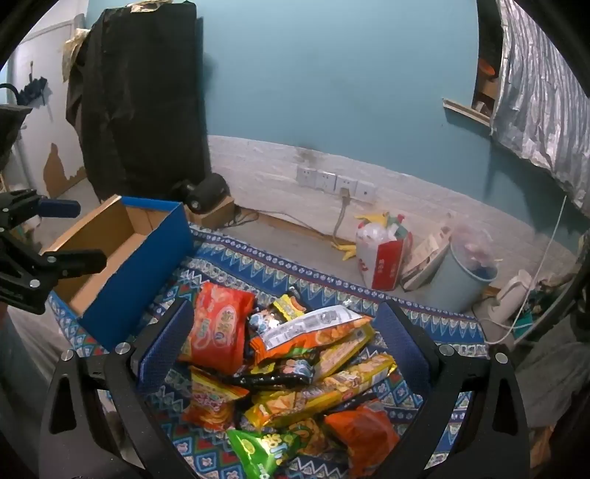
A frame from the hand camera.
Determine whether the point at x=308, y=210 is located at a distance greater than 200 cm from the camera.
no

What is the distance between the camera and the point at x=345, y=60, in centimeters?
about 58.5 cm

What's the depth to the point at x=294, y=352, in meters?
about 0.272 m

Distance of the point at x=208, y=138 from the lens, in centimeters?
about 104.1 cm

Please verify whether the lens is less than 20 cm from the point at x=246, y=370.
no

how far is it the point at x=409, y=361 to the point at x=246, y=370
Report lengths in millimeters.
about 235 mm

